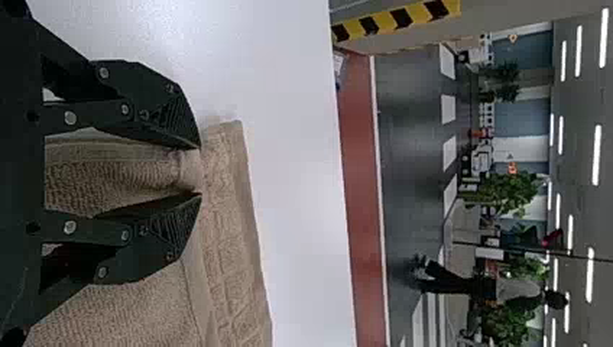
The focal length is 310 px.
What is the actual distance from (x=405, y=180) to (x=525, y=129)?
38.615 ft

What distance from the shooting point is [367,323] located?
278.6cm

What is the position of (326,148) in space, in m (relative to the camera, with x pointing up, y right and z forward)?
(0.029, 0.023, 0.381)

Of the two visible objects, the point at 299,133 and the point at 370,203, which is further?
the point at 370,203

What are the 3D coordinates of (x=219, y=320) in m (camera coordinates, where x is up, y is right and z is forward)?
(-0.113, -0.067, 0.237)

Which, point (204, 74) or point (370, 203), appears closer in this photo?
point (204, 74)

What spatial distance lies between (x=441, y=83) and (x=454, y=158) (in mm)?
2180

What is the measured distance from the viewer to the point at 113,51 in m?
0.180

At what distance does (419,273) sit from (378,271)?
178.2cm

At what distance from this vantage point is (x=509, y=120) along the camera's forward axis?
41.873ft

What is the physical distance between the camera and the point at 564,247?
5219 mm

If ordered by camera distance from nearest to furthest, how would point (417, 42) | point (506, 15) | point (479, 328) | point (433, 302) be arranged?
point (506, 15) → point (417, 42) → point (433, 302) → point (479, 328)

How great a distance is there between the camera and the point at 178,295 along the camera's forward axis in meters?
0.211

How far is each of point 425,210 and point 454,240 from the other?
2.113 meters

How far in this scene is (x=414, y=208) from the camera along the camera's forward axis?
13.508 ft

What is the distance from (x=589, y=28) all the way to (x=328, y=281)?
388.02 inches

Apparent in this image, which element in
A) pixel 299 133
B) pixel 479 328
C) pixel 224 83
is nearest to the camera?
pixel 224 83

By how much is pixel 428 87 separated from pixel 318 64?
5085 millimetres

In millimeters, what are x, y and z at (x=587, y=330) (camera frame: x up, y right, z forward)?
(-3526, 6259, 6929)

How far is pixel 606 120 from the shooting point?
598.9 cm

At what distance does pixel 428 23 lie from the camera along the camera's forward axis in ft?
5.966

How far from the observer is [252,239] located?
0.261 meters

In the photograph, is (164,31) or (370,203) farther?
(370,203)
